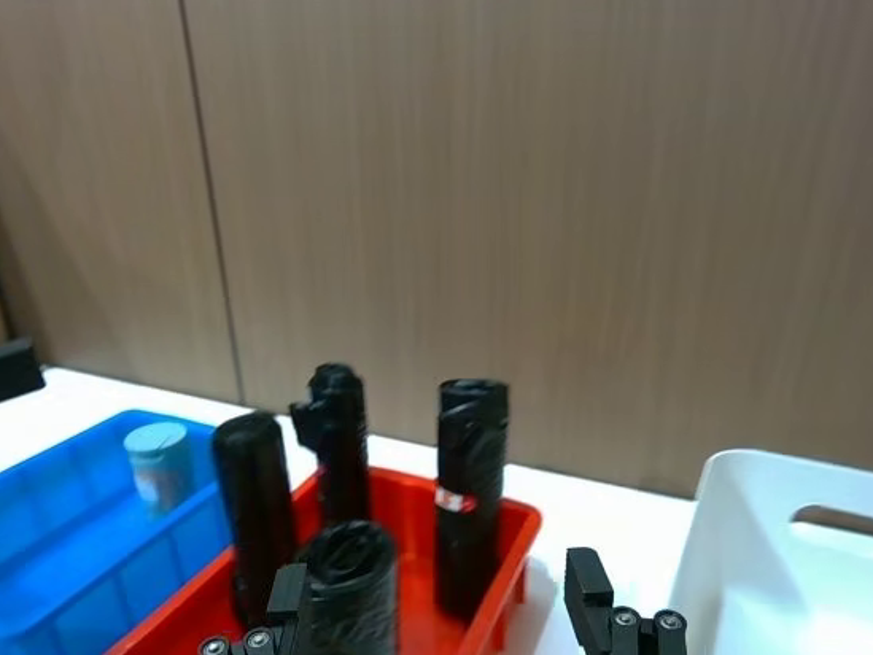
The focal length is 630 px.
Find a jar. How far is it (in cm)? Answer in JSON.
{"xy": [158, 461], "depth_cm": 49.8}
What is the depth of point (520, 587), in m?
0.440
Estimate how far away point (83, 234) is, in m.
0.742
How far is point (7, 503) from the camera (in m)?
0.487
